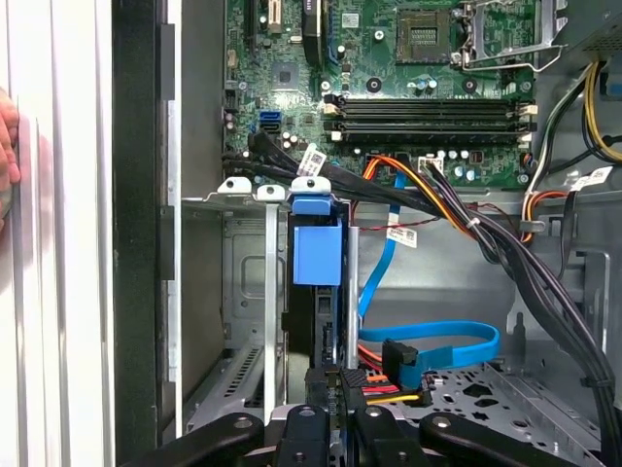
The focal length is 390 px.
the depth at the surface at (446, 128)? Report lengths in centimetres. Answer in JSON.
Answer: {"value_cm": 29.4}
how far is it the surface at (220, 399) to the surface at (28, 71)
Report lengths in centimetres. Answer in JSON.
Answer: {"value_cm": 33.5}
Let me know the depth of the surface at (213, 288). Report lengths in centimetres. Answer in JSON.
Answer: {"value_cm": 29.4}
